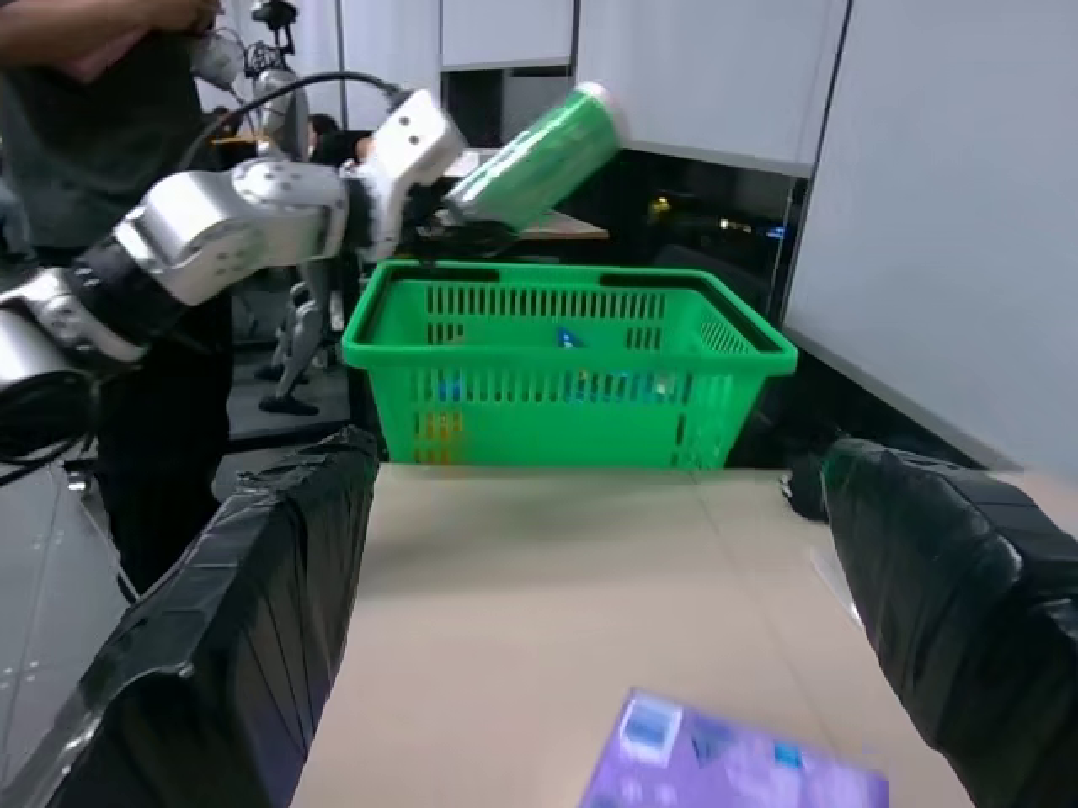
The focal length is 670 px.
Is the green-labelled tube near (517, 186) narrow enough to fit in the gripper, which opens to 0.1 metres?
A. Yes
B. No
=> A
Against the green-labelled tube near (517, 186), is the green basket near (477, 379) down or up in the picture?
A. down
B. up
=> A
